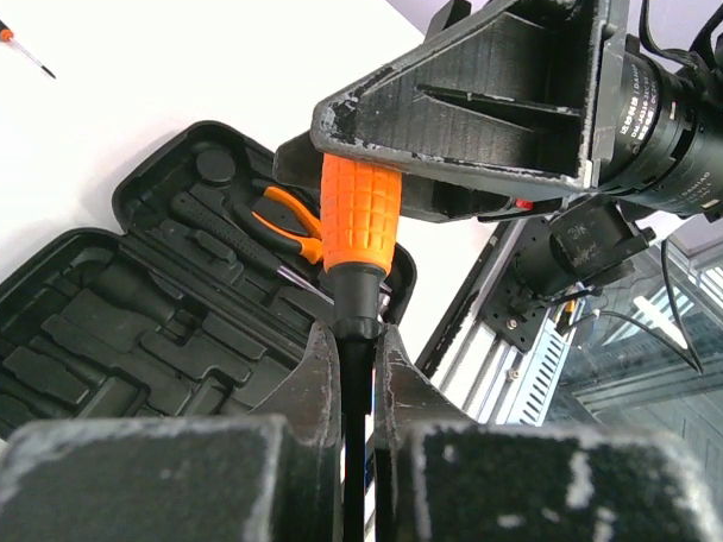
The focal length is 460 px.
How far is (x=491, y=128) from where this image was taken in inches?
5.65

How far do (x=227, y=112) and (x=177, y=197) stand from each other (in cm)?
13.4

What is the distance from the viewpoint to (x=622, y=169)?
186mm

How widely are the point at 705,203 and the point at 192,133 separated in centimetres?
38.1

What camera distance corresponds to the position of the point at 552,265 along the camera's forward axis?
1.606ft

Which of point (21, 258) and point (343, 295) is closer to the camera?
point (343, 295)

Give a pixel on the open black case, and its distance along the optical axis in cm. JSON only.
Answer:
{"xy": [90, 313], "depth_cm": 32.8}

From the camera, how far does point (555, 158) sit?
144 mm

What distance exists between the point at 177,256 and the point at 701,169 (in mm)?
332

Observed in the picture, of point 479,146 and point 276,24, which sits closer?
point 479,146

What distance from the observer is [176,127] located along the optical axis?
444 mm

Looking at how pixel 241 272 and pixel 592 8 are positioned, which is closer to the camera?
pixel 592 8

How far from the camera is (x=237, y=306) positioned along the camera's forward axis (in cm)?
36.5

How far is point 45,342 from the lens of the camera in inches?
12.03

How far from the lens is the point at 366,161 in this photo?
0.13 meters

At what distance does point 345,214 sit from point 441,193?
0.252ft

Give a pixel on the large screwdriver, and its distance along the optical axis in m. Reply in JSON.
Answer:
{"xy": [358, 218], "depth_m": 0.137}

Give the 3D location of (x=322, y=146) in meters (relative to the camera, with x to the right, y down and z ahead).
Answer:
(-0.011, -0.034, 0.128)

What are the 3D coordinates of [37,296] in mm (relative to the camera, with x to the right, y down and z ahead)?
(-227, 18, 324)
